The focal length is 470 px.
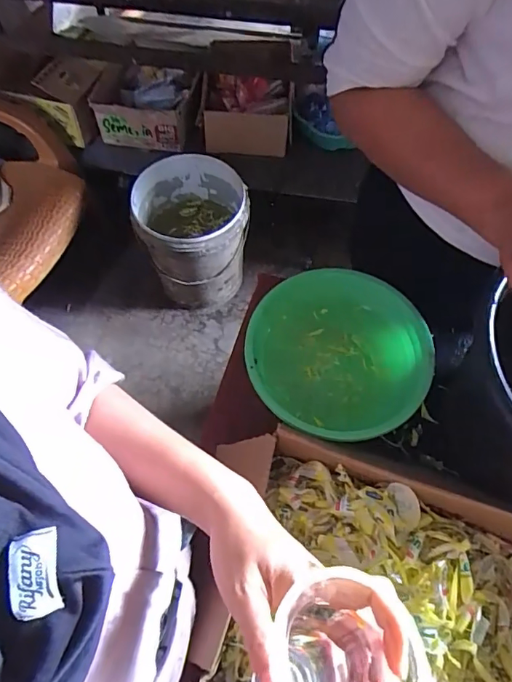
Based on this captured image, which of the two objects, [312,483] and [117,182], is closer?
[312,483]

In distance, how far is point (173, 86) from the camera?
51.17 inches

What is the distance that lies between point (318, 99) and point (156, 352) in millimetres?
862

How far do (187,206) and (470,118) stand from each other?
105.3 centimetres

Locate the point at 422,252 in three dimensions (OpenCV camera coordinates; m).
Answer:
(0.489, -0.259, 1.372)

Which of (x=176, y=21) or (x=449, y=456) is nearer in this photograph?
(x=449, y=456)

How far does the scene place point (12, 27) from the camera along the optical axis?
1.191 metres

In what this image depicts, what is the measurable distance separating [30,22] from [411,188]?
46.91 inches

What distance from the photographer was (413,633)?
22.5 centimetres

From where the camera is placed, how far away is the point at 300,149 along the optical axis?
1335mm

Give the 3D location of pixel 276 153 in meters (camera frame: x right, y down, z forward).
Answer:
(0.059, -0.534, 1.336)

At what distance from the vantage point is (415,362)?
2.030 ft

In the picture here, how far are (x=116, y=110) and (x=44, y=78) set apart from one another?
0.672 ft

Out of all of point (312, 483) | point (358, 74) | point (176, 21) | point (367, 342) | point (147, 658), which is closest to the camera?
point (147, 658)

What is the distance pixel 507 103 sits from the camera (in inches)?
17.21

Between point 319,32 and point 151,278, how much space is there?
2.859ft

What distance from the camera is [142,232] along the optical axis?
117.4cm

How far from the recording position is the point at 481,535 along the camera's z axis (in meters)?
0.528

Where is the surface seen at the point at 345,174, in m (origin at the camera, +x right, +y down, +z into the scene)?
(0.255, -0.476, 1.342)

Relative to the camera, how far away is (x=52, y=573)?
204 mm

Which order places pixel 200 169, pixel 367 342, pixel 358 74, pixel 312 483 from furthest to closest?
pixel 200 169 → pixel 367 342 → pixel 312 483 → pixel 358 74

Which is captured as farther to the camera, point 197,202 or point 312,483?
point 197,202

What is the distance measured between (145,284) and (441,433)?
1.187 m
